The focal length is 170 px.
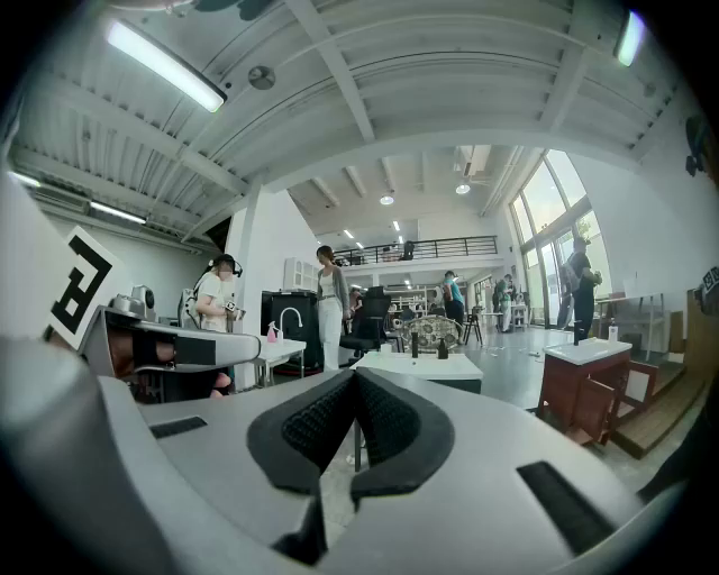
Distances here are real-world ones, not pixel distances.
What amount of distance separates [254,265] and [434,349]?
79.30 inches

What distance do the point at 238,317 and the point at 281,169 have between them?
1784 millimetres

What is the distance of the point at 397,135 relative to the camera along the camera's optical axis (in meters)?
1.25

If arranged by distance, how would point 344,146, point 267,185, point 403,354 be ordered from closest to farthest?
point 403,354 → point 344,146 → point 267,185

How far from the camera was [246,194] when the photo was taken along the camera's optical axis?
1.99 metres

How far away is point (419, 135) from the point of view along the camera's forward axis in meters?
1.19

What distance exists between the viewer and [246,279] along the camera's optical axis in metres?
1.64

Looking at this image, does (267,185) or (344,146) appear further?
(267,185)

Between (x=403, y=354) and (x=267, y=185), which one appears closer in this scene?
(x=403, y=354)

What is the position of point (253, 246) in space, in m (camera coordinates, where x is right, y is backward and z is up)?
(-1.215, -1.740, 0.452)

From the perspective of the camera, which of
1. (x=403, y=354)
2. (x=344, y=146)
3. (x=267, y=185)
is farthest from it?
(x=267, y=185)

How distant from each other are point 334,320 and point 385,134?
1868 millimetres

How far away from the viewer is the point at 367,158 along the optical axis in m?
1.52

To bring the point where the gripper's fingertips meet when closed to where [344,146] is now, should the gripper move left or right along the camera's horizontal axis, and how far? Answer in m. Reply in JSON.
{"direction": "left", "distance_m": 0.143}

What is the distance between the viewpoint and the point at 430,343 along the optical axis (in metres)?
1.24

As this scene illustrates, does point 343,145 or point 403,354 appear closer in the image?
point 403,354

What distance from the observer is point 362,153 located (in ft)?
4.73

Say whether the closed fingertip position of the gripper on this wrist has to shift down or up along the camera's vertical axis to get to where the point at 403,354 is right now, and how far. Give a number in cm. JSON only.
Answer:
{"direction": "down", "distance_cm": 45.7}

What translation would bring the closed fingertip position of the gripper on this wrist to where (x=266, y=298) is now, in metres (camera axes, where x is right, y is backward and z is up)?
(-1.191, -1.934, -0.108)

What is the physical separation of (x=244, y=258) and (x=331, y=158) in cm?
143.3

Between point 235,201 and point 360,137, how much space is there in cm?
194.6

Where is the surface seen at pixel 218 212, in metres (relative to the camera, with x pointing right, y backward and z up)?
(-2.316, -2.193, 1.204)

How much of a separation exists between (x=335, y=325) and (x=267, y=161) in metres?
2.14

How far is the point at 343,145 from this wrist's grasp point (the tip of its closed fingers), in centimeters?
199.7

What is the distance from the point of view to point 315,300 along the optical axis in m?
2.17

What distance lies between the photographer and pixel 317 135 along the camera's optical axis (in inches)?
56.06

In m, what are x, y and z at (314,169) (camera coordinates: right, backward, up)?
(-0.499, -1.628, 1.293)
